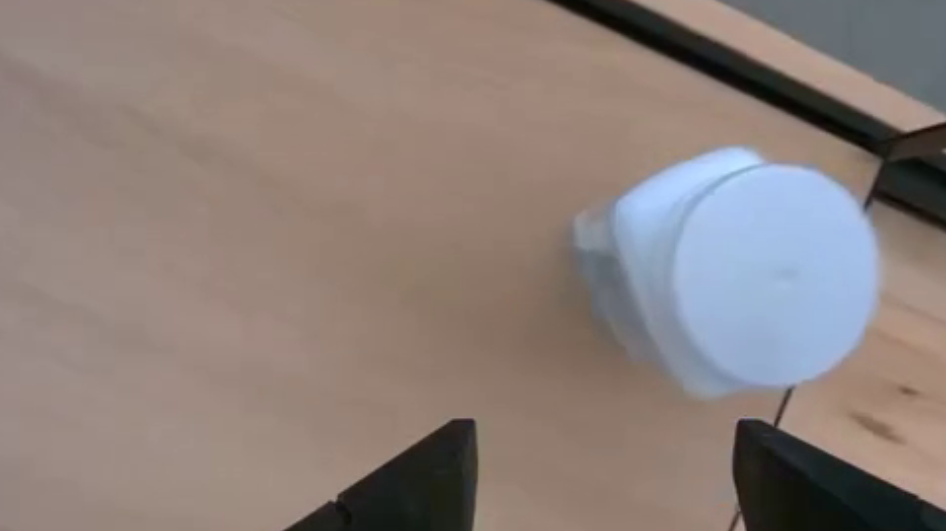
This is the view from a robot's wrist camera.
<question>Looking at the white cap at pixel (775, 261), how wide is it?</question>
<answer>Maybe 3.8 cm.</answer>
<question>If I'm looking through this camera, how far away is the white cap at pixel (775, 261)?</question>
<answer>The depth is 11.0 cm.</answer>
